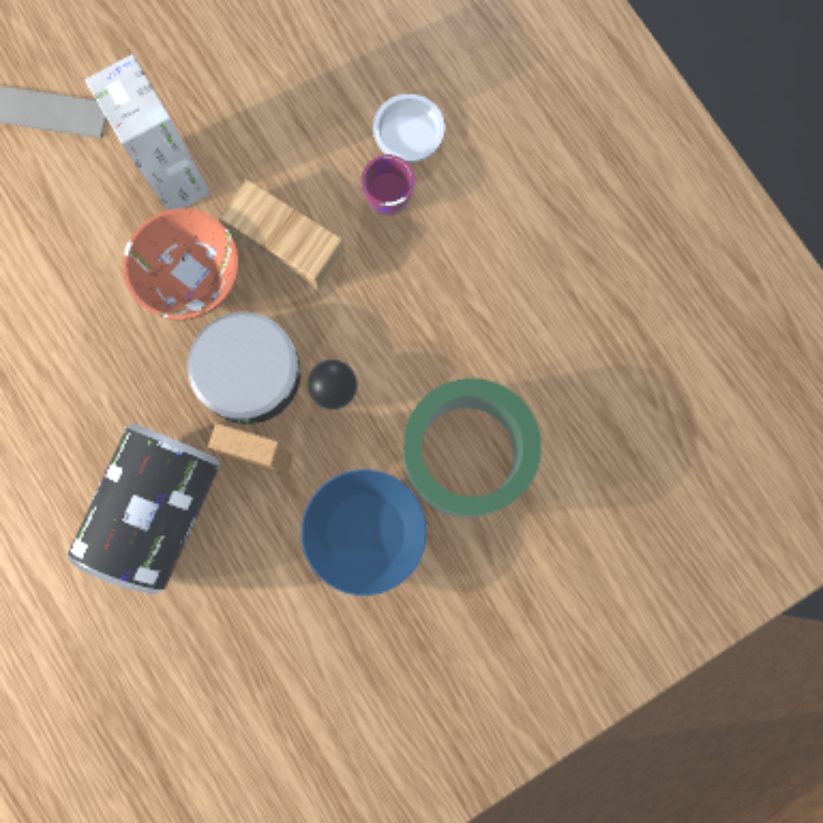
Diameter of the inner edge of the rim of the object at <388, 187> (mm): 38 millimetres
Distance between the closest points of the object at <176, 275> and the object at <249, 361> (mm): 7 millimetres
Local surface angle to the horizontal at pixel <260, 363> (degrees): 0°
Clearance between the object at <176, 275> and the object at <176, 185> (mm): 17 millimetres
